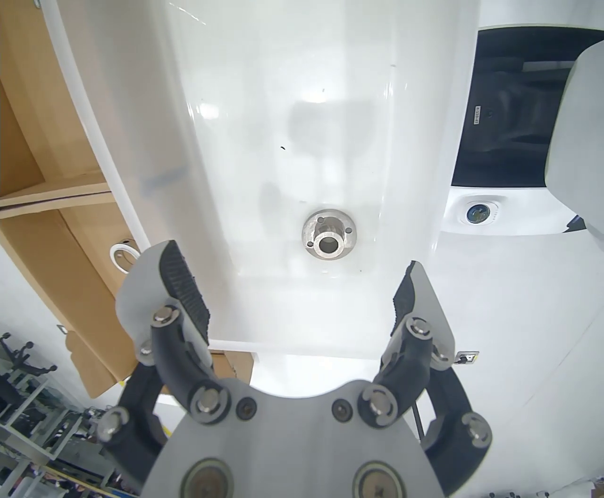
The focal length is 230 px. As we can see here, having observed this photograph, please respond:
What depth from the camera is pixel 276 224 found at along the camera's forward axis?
241mm

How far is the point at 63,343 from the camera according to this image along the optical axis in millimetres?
1901

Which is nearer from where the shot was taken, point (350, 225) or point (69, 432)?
point (350, 225)

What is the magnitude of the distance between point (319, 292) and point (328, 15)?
25.5 centimetres

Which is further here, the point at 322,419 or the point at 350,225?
the point at 350,225

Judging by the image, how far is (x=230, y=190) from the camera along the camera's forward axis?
0.748 feet

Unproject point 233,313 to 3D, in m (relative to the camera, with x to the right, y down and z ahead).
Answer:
(-0.075, 0.077, 0.280)

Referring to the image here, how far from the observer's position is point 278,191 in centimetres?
22.2

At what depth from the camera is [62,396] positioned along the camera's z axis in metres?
2.623

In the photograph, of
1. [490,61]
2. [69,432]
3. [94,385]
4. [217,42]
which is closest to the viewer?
[217,42]

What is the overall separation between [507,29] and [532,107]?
184 millimetres

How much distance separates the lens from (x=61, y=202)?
0.185 meters

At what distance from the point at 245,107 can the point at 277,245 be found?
0.444ft

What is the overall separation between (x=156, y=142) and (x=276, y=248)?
5.79 inches

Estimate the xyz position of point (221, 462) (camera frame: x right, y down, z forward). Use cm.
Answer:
(-1.7, 4.8, 4.9)

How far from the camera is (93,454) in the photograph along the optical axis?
2.605 meters

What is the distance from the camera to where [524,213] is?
512 mm

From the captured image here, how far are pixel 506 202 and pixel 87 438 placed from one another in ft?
16.112

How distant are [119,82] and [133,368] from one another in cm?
44.2

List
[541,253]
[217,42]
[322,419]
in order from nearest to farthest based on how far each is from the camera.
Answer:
[322,419]
[217,42]
[541,253]

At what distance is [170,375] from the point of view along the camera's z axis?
0.212 ft

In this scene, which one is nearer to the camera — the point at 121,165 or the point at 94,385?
the point at 121,165

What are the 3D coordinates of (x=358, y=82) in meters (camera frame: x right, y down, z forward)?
(0.050, -0.131, 0.169)
